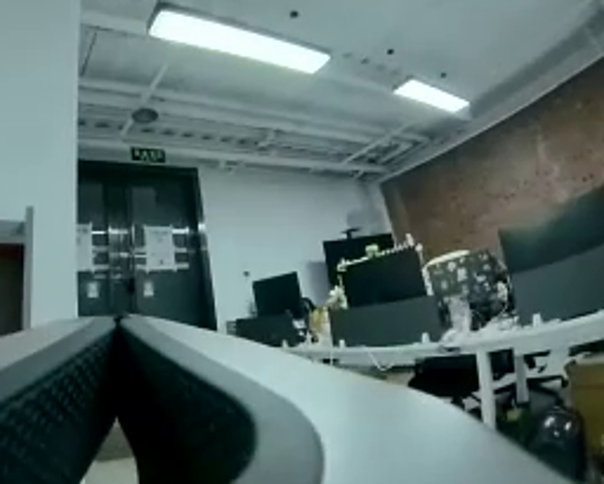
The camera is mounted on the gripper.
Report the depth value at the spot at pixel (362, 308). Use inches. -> 95.1 in
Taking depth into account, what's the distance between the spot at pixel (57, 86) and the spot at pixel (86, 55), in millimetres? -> 1743 mm
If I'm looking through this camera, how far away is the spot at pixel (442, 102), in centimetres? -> 331.2 cm
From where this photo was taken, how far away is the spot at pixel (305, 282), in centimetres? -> 424.2 cm
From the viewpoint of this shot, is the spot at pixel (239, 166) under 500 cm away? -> Yes
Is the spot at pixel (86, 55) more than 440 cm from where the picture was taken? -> No
